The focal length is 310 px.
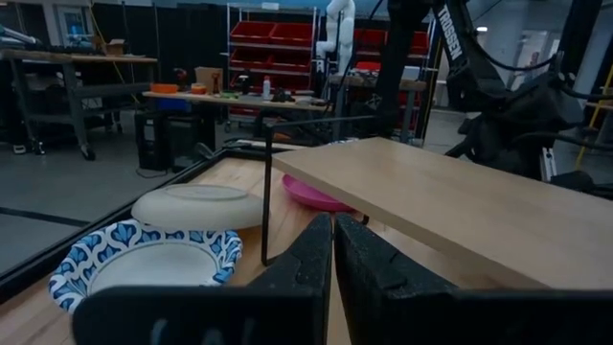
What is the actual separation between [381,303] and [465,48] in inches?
21.67

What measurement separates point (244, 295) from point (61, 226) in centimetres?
293.5

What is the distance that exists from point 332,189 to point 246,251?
204 millimetres

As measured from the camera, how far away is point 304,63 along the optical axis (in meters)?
3.990

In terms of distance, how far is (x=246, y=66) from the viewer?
4.028 m

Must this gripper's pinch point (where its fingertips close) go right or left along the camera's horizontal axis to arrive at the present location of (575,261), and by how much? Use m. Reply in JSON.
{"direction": "right", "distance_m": 0.154}

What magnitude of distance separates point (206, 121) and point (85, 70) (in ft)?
6.011

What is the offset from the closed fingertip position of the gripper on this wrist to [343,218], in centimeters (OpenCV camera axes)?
(0.1, -0.5, -1.0)

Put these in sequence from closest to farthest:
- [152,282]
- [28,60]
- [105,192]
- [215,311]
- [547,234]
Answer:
[215,311] → [547,234] → [152,282] → [105,192] → [28,60]

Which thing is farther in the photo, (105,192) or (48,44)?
(48,44)

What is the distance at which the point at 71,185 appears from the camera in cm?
294.7

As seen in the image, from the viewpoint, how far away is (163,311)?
3.4 cm

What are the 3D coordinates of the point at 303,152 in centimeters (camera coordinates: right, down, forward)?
(-0.6, -2.7, 35.8)

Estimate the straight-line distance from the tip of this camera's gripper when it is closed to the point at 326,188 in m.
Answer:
0.171

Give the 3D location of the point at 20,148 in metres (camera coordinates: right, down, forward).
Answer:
(-3.481, -0.341, 3.706)

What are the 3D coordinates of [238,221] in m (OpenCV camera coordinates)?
(-0.090, 0.059, 0.401)

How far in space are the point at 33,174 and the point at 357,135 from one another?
3.748 metres

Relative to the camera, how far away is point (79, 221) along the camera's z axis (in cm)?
234.6

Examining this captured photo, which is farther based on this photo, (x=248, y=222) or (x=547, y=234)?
(x=248, y=222)

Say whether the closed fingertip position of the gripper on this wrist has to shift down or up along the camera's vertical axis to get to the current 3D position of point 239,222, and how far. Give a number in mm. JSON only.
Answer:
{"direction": "down", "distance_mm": 41}

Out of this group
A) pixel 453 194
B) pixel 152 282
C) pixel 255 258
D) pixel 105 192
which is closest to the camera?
pixel 453 194

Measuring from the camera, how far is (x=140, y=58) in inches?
155.49

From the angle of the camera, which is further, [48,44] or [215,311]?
[48,44]

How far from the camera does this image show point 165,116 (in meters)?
3.384

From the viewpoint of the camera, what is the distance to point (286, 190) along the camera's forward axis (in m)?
0.569

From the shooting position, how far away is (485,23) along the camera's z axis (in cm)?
424.6

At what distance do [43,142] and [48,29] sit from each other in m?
1.653
